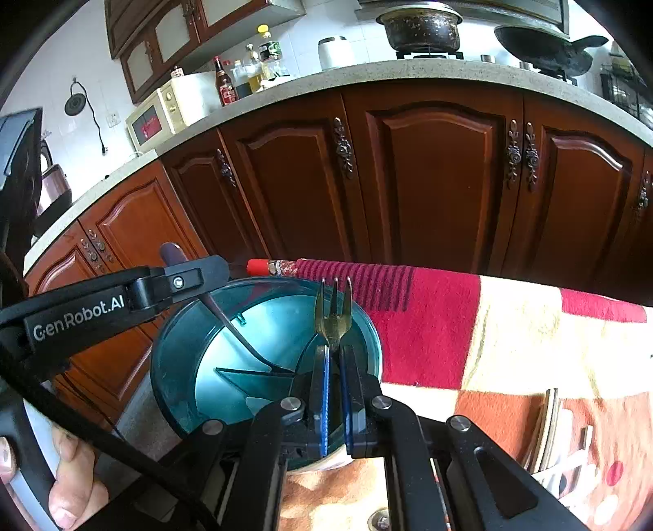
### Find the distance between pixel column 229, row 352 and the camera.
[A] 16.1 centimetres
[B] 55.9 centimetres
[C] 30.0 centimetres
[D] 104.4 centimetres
[A] 16.1 centimetres

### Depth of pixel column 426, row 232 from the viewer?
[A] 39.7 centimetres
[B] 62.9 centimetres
[B] 62.9 centimetres

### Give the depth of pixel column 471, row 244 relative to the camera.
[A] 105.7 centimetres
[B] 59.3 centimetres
[B] 59.3 centimetres

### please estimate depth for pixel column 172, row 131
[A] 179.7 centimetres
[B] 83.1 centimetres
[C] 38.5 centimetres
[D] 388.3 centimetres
[B] 83.1 centimetres

